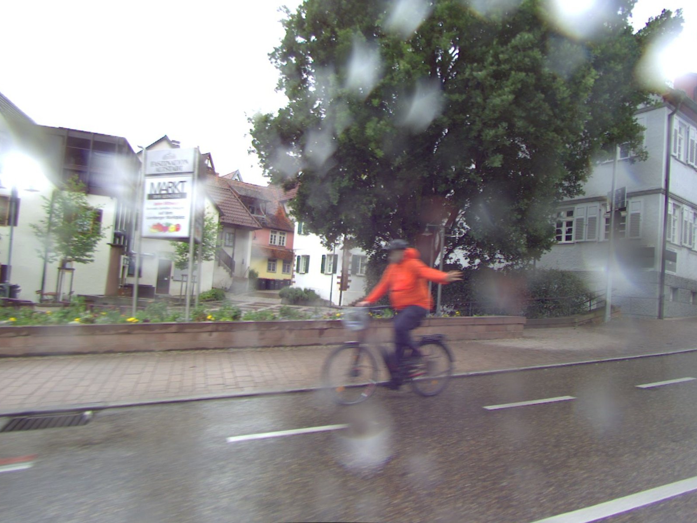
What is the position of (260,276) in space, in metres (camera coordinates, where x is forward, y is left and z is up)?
(39.34, 8.22, -1.29)

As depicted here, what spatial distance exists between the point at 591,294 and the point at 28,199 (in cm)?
2550

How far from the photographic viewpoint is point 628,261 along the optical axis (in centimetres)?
1573

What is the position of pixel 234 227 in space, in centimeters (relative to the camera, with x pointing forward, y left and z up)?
(3511, 949, 272)

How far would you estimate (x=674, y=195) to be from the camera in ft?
53.0

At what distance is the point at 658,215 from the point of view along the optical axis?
15304mm

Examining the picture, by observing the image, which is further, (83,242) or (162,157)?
(83,242)

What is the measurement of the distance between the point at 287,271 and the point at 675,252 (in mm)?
32009

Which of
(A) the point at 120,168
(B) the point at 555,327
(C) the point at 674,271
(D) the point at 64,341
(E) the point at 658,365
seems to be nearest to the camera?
(D) the point at 64,341

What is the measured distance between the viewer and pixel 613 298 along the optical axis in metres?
16.0

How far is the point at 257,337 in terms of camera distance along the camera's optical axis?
8022 millimetres

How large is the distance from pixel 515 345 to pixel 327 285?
71.9 ft

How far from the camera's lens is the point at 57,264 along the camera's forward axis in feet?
62.5

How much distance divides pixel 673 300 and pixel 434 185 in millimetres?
10447

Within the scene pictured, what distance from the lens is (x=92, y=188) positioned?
867 inches

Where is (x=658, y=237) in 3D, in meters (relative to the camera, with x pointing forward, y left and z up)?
(15.27, -10.69, 0.78)

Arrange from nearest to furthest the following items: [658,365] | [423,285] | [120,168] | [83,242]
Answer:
[423,285] < [658,365] < [83,242] < [120,168]

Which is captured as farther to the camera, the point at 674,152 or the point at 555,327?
the point at 674,152

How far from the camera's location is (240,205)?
35577 millimetres

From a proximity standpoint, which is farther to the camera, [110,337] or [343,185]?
[343,185]

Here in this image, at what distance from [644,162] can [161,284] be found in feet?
88.8

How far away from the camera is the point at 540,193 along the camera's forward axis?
11.8 metres

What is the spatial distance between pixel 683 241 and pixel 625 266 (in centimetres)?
287
